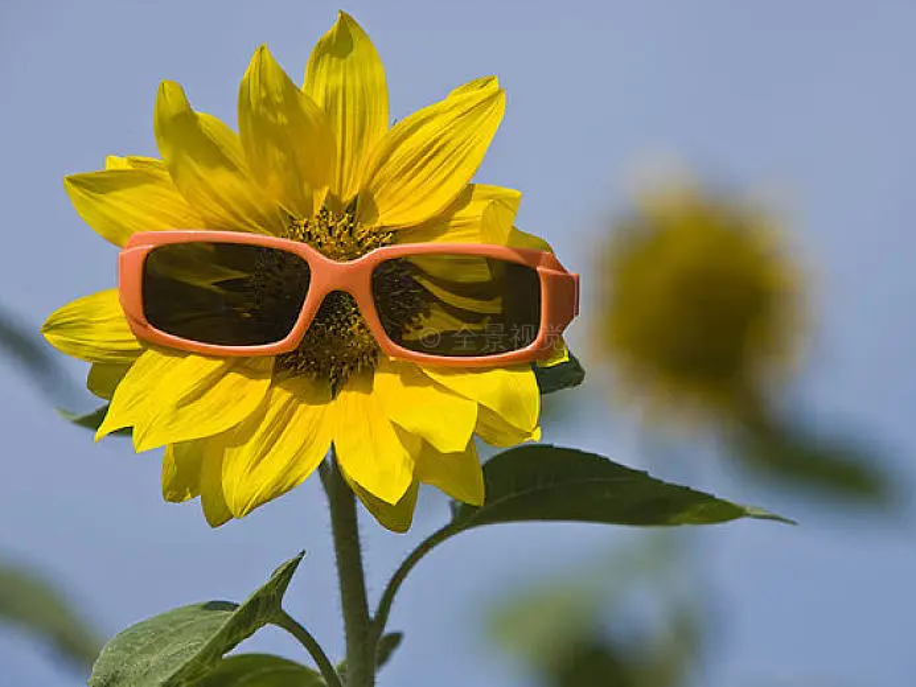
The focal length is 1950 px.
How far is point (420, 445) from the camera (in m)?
0.550
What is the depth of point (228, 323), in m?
0.576
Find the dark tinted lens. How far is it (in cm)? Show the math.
Pixel: (458, 304)
Edges: (373, 295), (539, 311)
Size in pixels = sqrt((539 - 373)**2 + (311 - 295)**2) = 167 px
Real size ~ 4.9 cm
Distance = focal length * real size / size in pixels = 1950 * 4.9 / 167 = 57.2 cm
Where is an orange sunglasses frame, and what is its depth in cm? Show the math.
Pixel: (356, 287)
Edges: (118, 283), (578, 303)
Size in pixels = sqrt((578 - 118)**2 + (303 - 283)**2) = 460 px
Real size ~ 13.4 cm
Distance = focal length * real size / size in pixels = 1950 * 13.4 / 460 = 56.8 cm
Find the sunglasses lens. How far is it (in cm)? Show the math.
Pixel: (224, 292)
Edges: (143, 288), (305, 296)
Size in pixels = sqrt((305 - 143)**2 + (296 - 288)**2) = 162 px
Real size ~ 4.8 cm
Distance = focal length * real size / size in pixels = 1950 * 4.8 / 162 = 57.8 cm
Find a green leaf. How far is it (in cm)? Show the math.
Pixel: (588, 494)
Edges: (456, 507), (789, 521)
Size in pixels = sqrt((789 - 456)**2 + (521 - 507)**2) = 333 px
Real size ~ 10.1 cm
Distance = focal length * real size / size in pixels = 1950 * 10.1 / 333 = 59.1 cm
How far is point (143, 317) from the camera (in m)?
0.563
